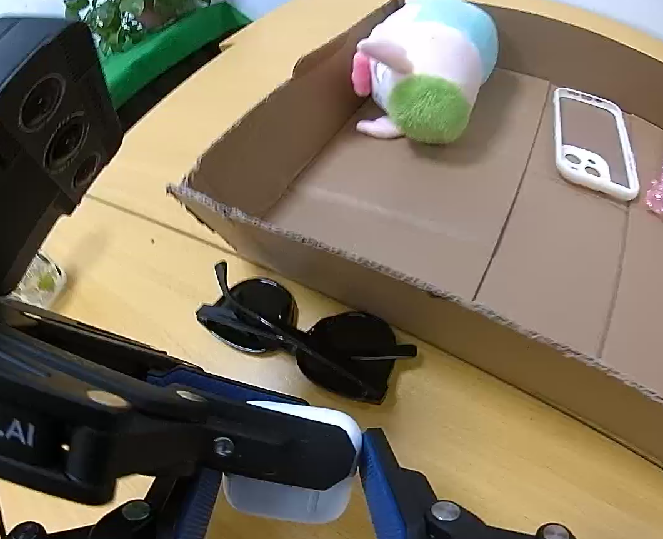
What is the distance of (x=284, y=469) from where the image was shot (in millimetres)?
83

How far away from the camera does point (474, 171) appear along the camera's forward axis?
0.277 metres

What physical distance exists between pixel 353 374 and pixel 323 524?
0.280ft

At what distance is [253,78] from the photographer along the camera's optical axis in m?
0.477

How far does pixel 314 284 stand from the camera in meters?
0.241

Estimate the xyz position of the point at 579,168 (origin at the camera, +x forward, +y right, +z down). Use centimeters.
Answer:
(25.9, 20.3, -9.0)

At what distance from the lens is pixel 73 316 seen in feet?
1.014

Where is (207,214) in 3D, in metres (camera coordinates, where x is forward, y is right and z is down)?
(0.219, -0.073, -0.035)

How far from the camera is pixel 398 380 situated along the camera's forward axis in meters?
0.209

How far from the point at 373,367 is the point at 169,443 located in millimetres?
155

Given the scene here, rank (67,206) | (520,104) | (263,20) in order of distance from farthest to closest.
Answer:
1. (263,20)
2. (520,104)
3. (67,206)

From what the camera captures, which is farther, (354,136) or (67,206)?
(354,136)

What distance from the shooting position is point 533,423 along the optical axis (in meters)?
0.176

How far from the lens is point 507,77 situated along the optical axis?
348mm

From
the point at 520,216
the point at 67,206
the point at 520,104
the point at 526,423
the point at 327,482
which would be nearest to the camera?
the point at 327,482

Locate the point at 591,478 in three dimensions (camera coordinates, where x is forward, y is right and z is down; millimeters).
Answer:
(149, 146, 103)

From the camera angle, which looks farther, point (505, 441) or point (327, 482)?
point (505, 441)

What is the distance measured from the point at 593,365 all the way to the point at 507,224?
14.8cm

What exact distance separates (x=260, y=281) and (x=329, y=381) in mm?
93

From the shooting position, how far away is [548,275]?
0.713 feet

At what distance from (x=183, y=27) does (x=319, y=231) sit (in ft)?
3.264

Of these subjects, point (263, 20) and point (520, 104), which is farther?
point (263, 20)

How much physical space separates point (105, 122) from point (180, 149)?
0.320m
